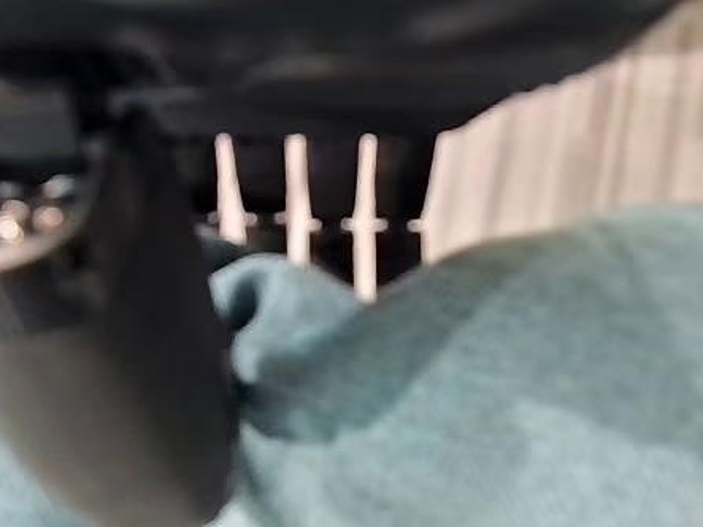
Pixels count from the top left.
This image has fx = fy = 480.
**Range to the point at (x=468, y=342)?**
3.8 in.

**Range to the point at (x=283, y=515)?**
3.8 in.

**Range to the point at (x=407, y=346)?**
3.9 in.

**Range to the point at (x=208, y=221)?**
4.3 in.

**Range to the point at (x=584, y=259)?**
4.0 in.

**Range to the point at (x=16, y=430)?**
2.6 in.

